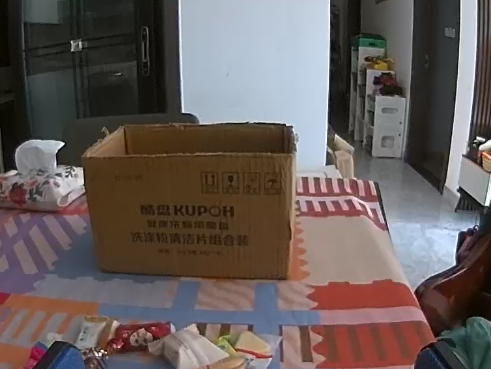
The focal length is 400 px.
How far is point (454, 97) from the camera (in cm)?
256.5
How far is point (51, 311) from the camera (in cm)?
39.6
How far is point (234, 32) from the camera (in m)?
1.456
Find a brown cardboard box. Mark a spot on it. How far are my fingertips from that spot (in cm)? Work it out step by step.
Where the fingertips would meet: at (253, 334), depth ≈ 12.9 cm
Brown cardboard box: at (180, 200), depth ≈ 42.1 cm
Forward = object depth − fingertip depth = 42.1 − 12.9 = 29.2 cm
Right of the fingertips ≈ -7.5 cm
Down from the fingertips ≈ -6.1 cm
Straight-line distance = √(forward² + right² + down²) = √(29.2² + (-7.5)² + (-6.1)²) = 30.8 cm
